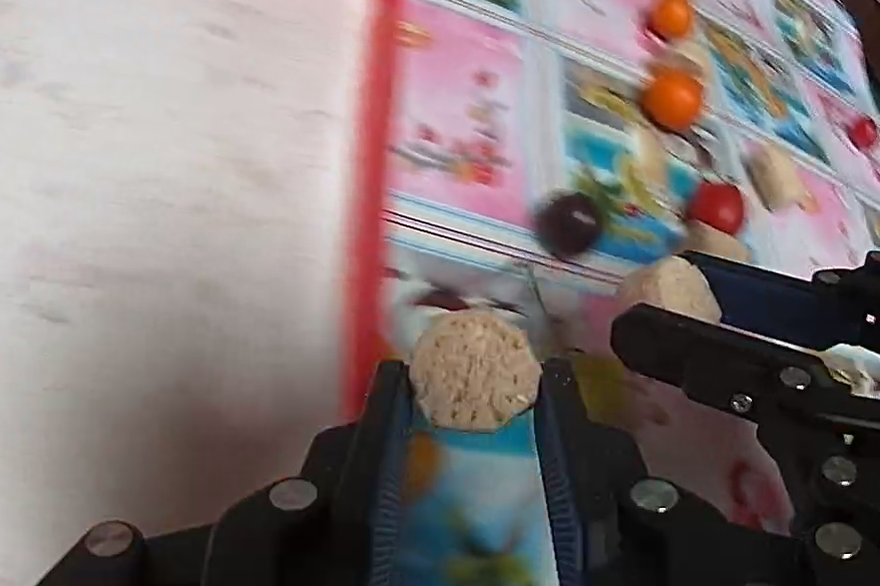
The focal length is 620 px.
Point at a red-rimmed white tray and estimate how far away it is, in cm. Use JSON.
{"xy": [49, 170], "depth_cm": 16.0}
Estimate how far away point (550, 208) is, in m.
0.236
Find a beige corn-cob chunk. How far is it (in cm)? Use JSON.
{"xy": [477, 373], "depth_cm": 10.9}
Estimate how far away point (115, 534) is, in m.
0.065
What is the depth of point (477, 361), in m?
0.110
